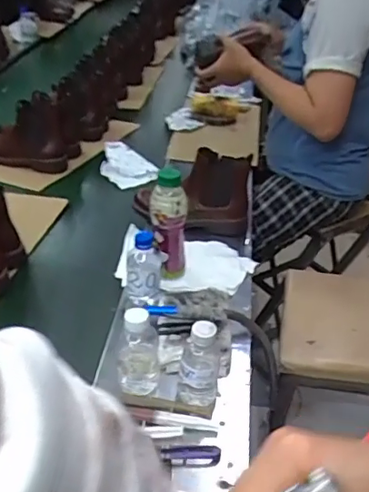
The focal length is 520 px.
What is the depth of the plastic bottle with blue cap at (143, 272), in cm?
88.4
